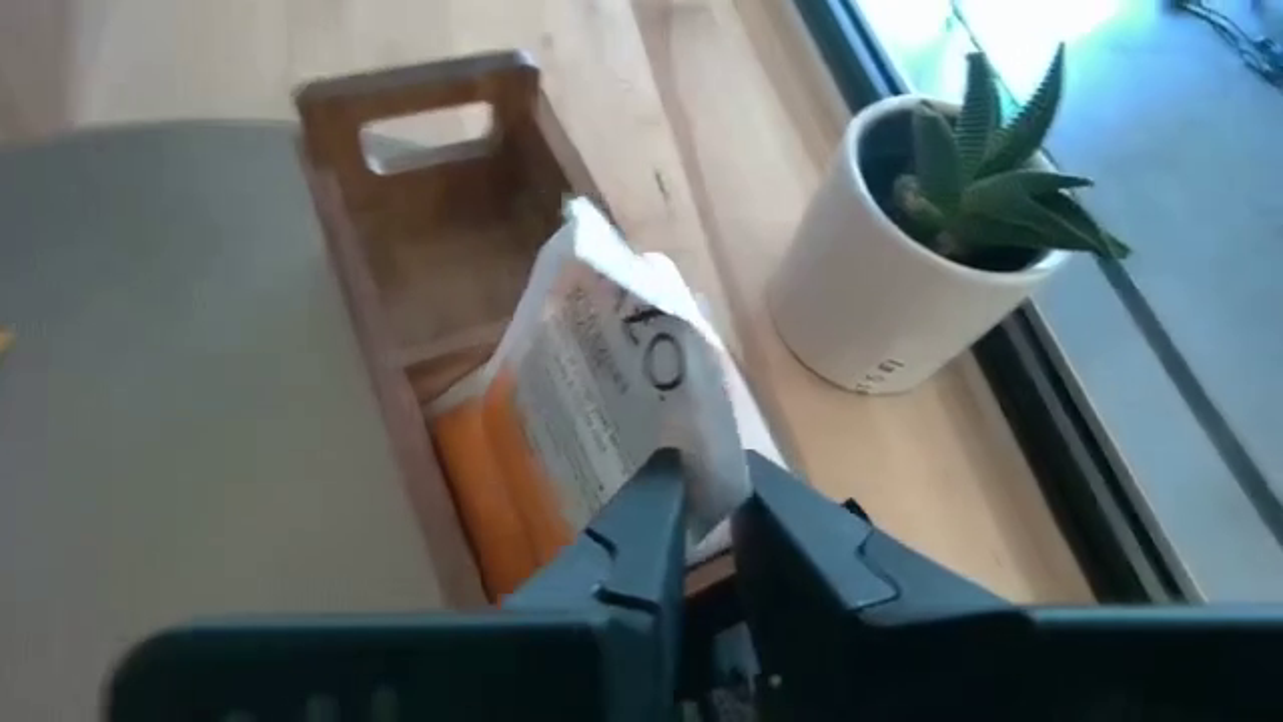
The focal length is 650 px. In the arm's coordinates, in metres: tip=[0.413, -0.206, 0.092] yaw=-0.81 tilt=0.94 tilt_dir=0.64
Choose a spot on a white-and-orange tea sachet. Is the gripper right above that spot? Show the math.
White-and-orange tea sachet: at (602, 392)
Spot straight below the gripper: (713, 472)
Offset right in the picture ≈ -0.020 m
Offset up in the picture ≈ 0.012 m
Picture right, in the arm's axes = (cos(yaw), sin(yaw)) = (cos(-0.81), sin(-0.81)) = (0.689, -0.724)
Picture up, in the arm's axes = (-sin(yaw), cos(yaw)) = (0.724, 0.689)
Move = offset right × picture right + offset up × picture up = -0.020 × (0.689, -0.724) + 0.012 × (0.724, 0.689) = (-0.005, 0.023) m
Goal = tip + move = (0.413, -0.206) + (-0.005, 0.023) = (0.408, -0.183) m
Distance to move = √((-0.005)² + 0.023²) = 0.024 m
Lined up (within 0.02 m)? 0.024 ≥ 0.02, so no
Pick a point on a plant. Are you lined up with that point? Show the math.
Plant: at (931, 239)
Spot straight below the gripper: (713, 472)
Offset right in the picture ≈ 0.075 m
Offset up in the picture ≈ 0.089 m
Picture right, in the arm's axes = (cos(yaw), sin(yaw)) = (cos(-0.81), sin(-0.81)) = (0.689, -0.724)
Picture up, in the arm's axes = (-sin(yaw), cos(yaw)) = (0.724, 0.689)
Move = offset right × picture right + offset up × picture up = 0.075 × (0.689, -0.724) + 0.089 × (0.724, 0.689) = (0.116, 0.007) m
Goal = tip + move = (0.413, -0.206) + (0.116, 0.007) = (0.529, -0.199) m
Distance to move = √(0.116² + 0.007²) = 0.116 m
Lined up (within 0.02 m)? 0.116 ≥ 0.02, so no
